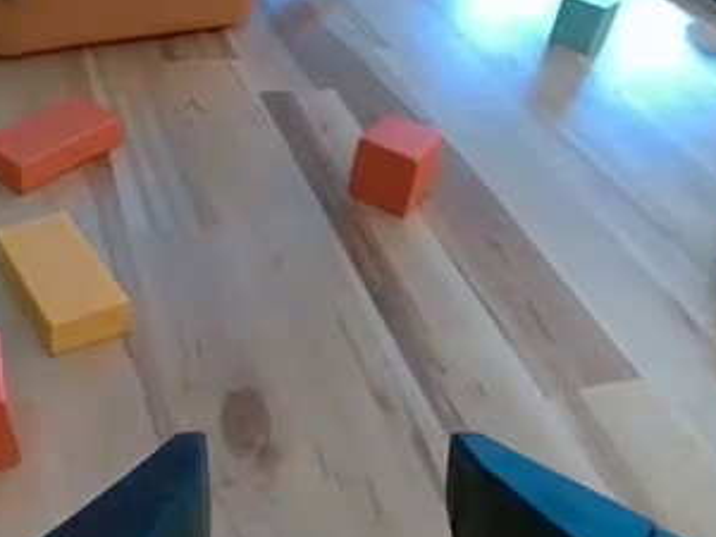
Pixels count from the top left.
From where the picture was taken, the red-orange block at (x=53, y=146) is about 33.0 centimeters away.
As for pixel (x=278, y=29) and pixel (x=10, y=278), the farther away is pixel (x=278, y=29).
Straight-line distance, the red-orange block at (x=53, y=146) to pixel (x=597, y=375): 24.2 centimeters.
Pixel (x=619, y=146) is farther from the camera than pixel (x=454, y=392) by 16.6 centimeters.
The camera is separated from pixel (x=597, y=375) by 30.1 centimeters.
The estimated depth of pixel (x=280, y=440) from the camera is 24.9 centimeters.
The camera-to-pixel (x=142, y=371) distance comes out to 26.1 centimeters.
